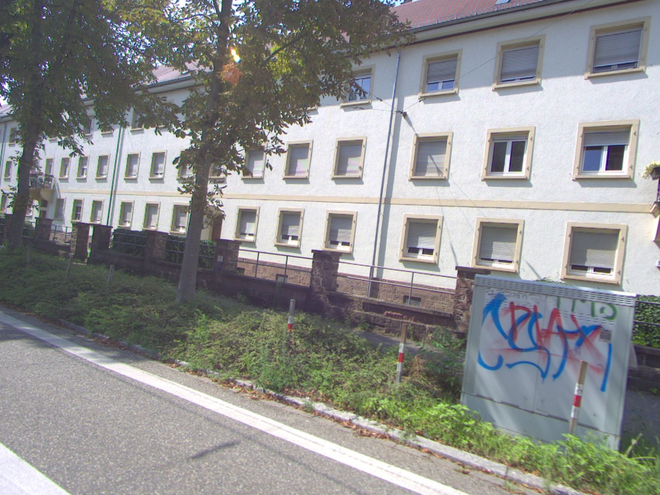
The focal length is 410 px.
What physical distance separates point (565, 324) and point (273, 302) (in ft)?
25.5

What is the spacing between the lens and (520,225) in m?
13.1

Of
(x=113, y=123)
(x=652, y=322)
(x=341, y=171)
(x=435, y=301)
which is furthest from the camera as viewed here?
(x=341, y=171)

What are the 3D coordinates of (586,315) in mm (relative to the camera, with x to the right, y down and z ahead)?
(2393, 610, 3724)

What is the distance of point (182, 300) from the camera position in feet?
21.5

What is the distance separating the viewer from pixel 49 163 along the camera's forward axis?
33.3m

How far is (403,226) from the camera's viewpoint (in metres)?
15.4

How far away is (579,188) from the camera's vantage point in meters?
12.3

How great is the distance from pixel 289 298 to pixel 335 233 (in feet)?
23.7

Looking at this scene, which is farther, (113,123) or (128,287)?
(113,123)

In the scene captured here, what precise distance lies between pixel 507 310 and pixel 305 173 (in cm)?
1520

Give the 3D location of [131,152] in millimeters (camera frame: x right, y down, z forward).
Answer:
(-12639, -5852, 26419)

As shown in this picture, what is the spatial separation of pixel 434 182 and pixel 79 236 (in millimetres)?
14424

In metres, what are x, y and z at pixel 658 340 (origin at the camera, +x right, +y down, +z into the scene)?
(5.56, 1.51, 6.72)

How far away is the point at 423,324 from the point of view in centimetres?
842

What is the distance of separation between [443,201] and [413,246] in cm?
193

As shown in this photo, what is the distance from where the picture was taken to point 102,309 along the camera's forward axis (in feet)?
22.1

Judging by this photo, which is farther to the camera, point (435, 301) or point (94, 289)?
point (435, 301)

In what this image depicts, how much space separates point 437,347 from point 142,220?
22.0m

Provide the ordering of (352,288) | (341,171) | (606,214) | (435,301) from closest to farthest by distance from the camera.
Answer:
(606,214) < (435,301) < (352,288) < (341,171)

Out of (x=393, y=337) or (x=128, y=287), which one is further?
(x=393, y=337)

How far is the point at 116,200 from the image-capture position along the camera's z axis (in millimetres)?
26955

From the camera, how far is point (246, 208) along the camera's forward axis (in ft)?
66.3
